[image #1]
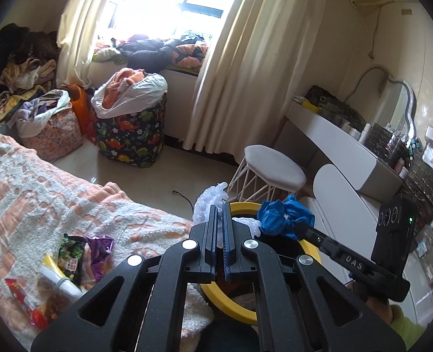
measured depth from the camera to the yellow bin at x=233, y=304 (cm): 19
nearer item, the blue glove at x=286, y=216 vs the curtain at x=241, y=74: blue glove
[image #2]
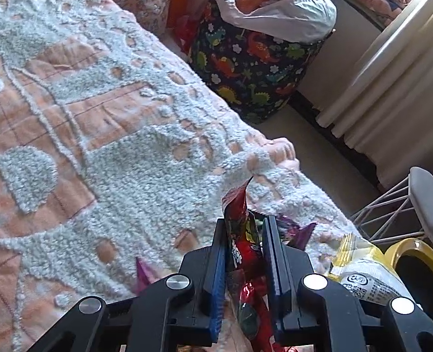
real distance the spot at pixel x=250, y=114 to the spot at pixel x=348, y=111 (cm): 47
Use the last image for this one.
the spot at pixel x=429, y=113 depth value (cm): 102
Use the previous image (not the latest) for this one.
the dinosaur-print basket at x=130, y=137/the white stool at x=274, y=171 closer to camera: white stool
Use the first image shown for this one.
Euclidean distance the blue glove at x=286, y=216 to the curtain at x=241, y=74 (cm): 109
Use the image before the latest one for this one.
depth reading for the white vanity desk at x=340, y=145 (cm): 59
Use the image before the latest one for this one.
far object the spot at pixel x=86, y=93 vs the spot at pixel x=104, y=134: spot at pixel x=86, y=93
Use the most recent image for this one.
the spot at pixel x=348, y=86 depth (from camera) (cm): 113
